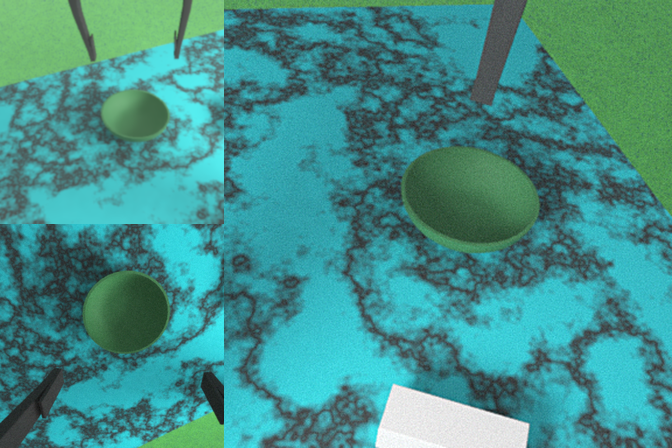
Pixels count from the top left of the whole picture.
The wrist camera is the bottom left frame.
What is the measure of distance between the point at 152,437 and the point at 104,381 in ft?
0.642

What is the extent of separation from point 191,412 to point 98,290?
1.044 ft

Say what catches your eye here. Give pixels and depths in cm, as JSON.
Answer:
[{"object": "bowl", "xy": [126, 312], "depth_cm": 27.2}]

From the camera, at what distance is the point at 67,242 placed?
233mm

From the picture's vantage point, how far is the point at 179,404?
0.369m

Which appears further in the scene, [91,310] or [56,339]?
[56,339]

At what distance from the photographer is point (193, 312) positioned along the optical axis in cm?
28.1

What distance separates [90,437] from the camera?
0.400 meters

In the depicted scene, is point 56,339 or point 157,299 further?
point 56,339

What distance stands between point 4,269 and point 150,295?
19.1 centimetres

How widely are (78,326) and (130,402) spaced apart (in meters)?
0.182

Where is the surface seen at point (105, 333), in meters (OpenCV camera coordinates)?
(-0.009, -0.004, 0.276)

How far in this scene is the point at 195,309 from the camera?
0.278 m

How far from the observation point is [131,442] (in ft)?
1.358

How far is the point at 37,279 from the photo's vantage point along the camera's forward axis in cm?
25.1

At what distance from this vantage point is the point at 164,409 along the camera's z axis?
373 mm

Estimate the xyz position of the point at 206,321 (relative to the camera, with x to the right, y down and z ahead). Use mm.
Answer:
(152, -23, 289)
